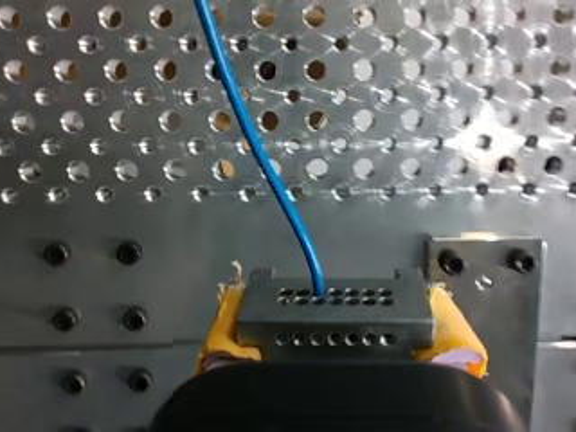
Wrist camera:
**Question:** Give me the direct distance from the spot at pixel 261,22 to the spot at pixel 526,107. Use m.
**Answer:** around 0.114 m

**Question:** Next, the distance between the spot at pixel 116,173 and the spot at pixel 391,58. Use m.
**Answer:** around 0.124 m

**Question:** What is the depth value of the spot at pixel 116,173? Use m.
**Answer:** around 0.235 m

